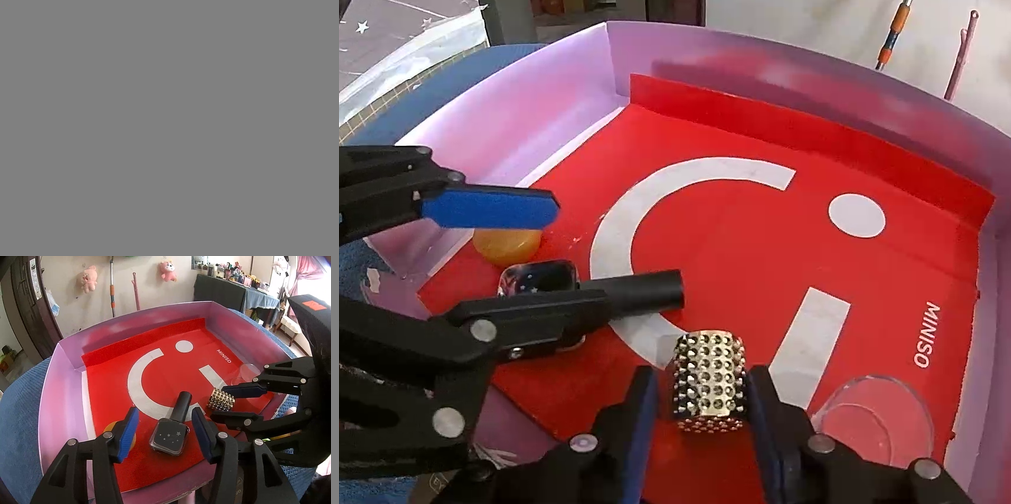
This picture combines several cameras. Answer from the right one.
<question>What's the minimum gripper opening that fits around the gold studded cylinder at x=709, y=380 (cm)? Return JSON.</question>
<answer>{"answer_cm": 2.3}</answer>
<question>Estimate the true distance between the gold studded cylinder at x=709, y=380 and the orange disc at x=507, y=243. Report lengths in cm. Return JSON.</question>
<answer>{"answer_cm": 11.6}</answer>
<question>Let me know the depth of the orange disc at x=507, y=243. Report lengths in cm. Return JSON.</question>
<answer>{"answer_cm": 15.6}</answer>
<question>Please tell me the depth of the gold studded cylinder at x=709, y=380 as seen from the camera. Report lengths in cm. Return JSON.</question>
<answer>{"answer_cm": 11.3}</answer>
